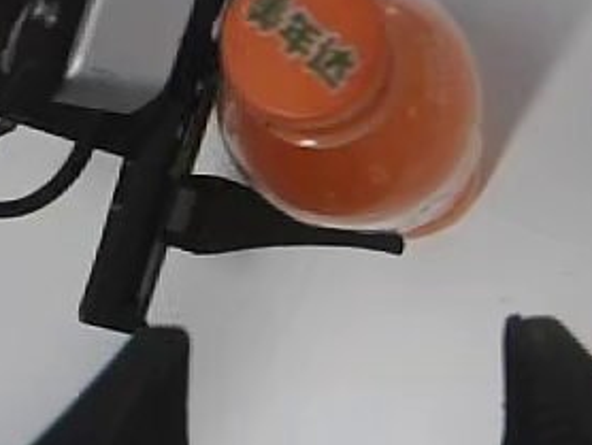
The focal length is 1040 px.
<question>What depth would a depth sensor at the camera report for the cap located at (299, 39), in cm?</question>
<answer>17.9 cm.</answer>
<question>What's the straight distance from the cap located at (299, 39) over to pixel (505, 13), in cm?</question>
<answer>24.9 cm.</answer>
<question>How far does pixel (216, 290) lie from the point of view of this shot, in cm?</question>
<answer>42.9 cm.</answer>
<question>What depth does the camera see pixel (505, 13) at, in cm?</question>
<answer>40.8 cm.</answer>
<question>Quick check: how far is pixel (73, 384) from pixel (216, 290), in cm?</question>
<answer>7.0 cm.</answer>
<question>Check whether the distance from the camera to pixel (290, 175) is below 10 cm. Return a boolean.</question>
<answer>False</answer>
